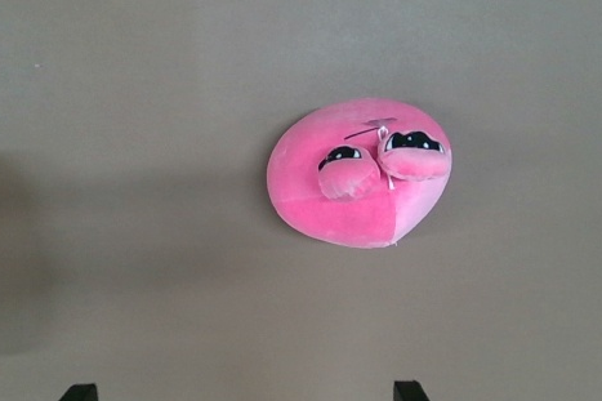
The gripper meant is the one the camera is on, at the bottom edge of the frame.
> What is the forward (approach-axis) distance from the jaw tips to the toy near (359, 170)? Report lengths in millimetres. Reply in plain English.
The forward distance from the fingertips along the gripper's axis to the toy near (359, 170) is 231 millimetres.
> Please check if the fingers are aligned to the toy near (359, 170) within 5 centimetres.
no
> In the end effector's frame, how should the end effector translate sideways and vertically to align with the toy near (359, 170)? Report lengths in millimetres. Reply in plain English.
The alignment correction needed for the toy near (359, 170) in the gripper frame is 74 millimetres right and 62 millimetres up.
